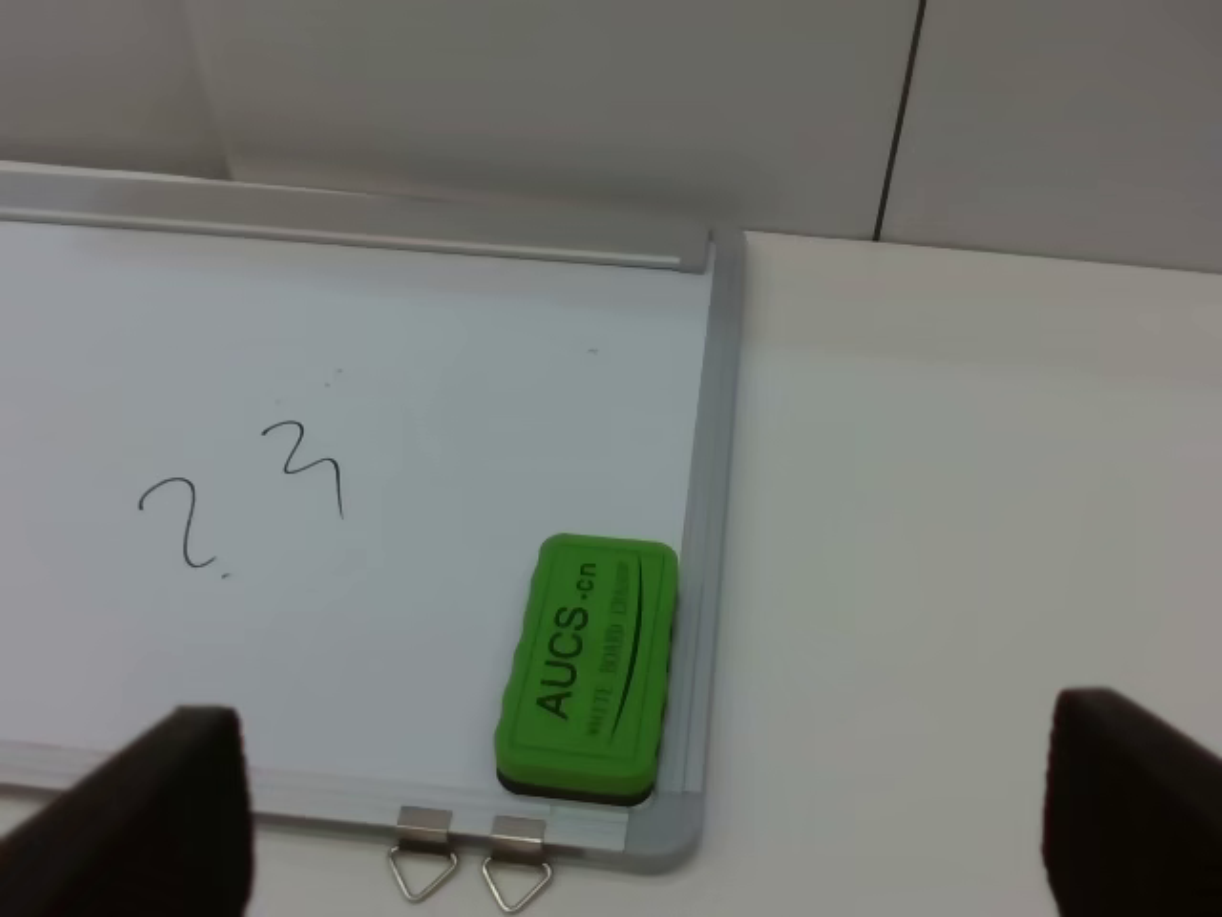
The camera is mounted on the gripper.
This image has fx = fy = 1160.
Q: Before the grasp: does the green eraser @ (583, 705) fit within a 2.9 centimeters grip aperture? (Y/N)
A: N
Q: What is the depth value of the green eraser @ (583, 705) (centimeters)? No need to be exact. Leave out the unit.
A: 42
